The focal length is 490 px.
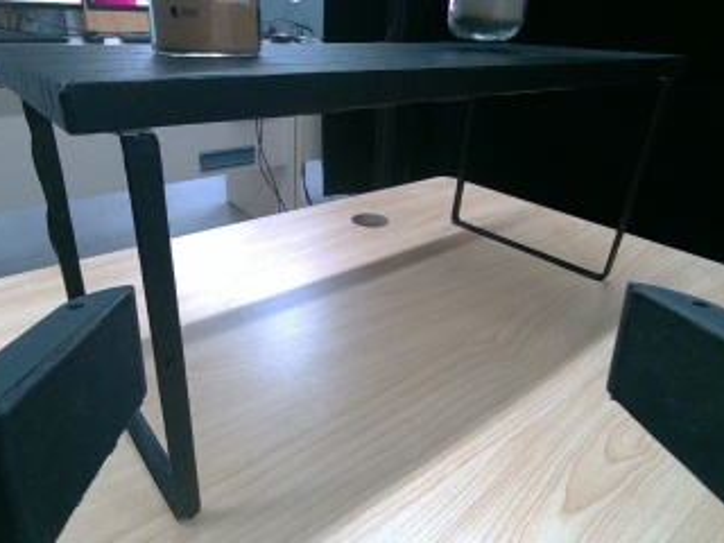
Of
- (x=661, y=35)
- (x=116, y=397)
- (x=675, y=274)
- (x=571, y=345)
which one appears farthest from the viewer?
(x=661, y=35)

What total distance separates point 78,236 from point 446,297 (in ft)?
6.713

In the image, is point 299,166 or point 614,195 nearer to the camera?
point 614,195

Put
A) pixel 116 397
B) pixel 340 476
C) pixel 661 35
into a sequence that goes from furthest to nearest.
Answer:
pixel 661 35 → pixel 340 476 → pixel 116 397

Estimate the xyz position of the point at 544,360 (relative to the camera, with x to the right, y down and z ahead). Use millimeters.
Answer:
(143, 71, 402)

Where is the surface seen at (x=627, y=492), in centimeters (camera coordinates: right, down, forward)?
(15.1, 12.6, 29.2)

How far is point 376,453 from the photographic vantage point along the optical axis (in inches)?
11.87

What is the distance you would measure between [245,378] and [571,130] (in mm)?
1251

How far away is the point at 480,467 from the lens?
299 mm

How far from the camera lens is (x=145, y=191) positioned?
0.164m

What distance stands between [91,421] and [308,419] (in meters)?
0.263

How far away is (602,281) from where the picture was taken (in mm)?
544

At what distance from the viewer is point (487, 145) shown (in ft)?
5.161

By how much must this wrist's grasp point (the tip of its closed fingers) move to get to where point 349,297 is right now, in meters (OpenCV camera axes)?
(-0.014, 0.019, 0.363)

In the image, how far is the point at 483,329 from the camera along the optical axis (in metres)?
0.441

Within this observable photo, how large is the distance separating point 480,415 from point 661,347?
271 mm

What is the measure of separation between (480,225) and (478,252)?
0.094 meters

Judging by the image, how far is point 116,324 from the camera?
79 millimetres

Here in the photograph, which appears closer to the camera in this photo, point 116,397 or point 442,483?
point 116,397

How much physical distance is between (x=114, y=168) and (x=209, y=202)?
0.912 meters

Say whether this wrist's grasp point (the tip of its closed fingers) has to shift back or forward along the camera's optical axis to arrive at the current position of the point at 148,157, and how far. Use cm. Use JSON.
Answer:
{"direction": "forward", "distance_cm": 4.7}

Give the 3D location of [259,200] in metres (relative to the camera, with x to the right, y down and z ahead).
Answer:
(-0.466, -0.321, 2.178)

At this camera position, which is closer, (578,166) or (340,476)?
(340,476)

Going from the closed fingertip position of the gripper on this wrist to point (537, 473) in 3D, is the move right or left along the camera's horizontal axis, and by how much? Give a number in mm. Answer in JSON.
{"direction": "right", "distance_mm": 102}

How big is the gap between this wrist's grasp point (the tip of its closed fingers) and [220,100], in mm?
102

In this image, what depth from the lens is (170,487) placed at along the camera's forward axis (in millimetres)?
260

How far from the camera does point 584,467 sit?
1.004 ft
